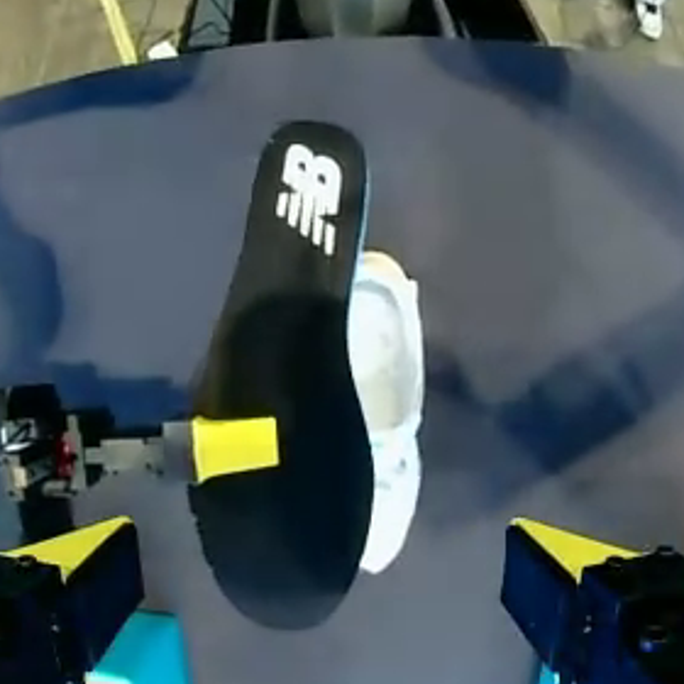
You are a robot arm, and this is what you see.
Please check if the insole's width goes beyond 100 millimetres. Return a boolean. -> false
What's the z-distance of the shoe from the camera? Spell it out. -> four hundred fourteen millimetres
What's the z-distance of the insole from the camera? Spell it out. -> two hundred thirty-three millimetres
How far would I have to move to get from the shoe at pixel (399, 374) to the insole at pixel (294, 394) in a straight line? Spell it out. -> one hundred ninety-five millimetres
